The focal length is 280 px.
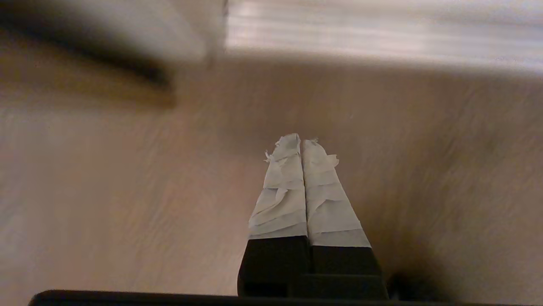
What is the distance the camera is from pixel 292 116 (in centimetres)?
60.2

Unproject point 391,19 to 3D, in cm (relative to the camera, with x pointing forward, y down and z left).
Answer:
(53.0, -26.8, -23.0)

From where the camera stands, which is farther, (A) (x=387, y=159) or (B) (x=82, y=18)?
(A) (x=387, y=159)

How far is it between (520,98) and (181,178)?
79.2cm

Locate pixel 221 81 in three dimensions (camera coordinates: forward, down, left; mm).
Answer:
(588, -161, 110)

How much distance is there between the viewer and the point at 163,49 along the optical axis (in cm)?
47.4

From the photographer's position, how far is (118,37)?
1.327 feet

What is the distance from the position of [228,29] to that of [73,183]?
47.6cm

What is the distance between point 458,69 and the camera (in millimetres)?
603

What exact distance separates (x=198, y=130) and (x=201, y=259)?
0.297m

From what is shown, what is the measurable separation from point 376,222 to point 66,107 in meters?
0.734

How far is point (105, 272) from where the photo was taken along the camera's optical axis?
0.633 m

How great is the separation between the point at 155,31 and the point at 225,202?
0.368 metres

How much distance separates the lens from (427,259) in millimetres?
657

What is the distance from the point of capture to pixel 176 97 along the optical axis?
58.7 cm

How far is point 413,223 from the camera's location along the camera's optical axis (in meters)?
0.644

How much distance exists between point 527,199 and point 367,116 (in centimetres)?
44.6

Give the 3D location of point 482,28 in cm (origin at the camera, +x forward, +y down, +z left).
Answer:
(54.3, -25.7, -41.9)

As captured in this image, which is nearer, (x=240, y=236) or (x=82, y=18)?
(x=82, y=18)

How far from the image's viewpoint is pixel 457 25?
540 millimetres
